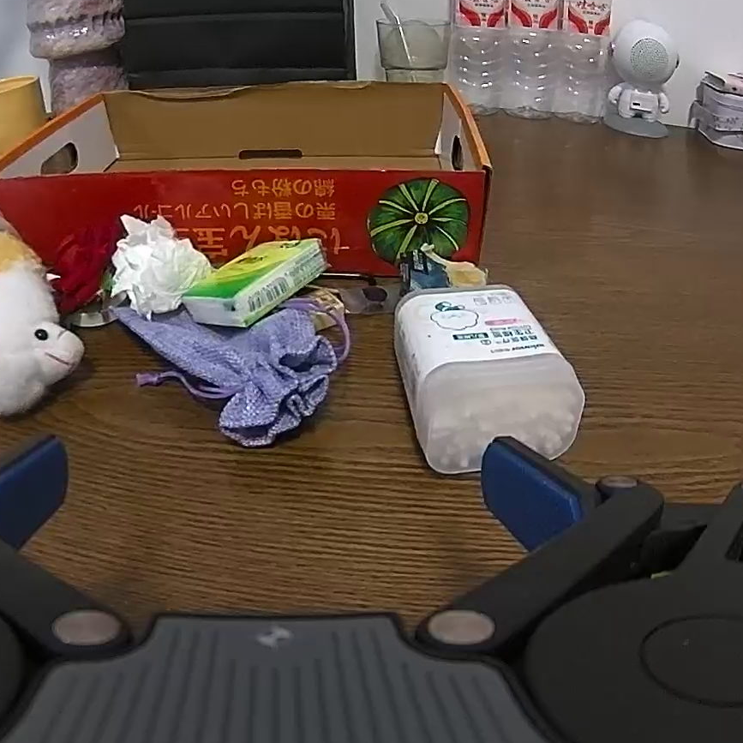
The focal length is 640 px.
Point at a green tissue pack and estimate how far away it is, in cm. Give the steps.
Position in the image: (263, 277)
Edges: (196, 320), (319, 242)
Size in pixels = √((319 - 196)² + (320 - 242)²) = 146 px
Physical size ≈ 7.8 cm
Distance from the camera = focal length · physical size / size in pixels = 640 · 7.8 / 146 = 34.2 cm
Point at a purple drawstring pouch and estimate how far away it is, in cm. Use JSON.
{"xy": [272, 369], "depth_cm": 26.3}
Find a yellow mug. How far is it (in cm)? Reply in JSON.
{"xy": [6, 110], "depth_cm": 65.9}
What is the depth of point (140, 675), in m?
0.05
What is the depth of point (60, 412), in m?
0.29
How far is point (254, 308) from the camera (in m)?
0.31
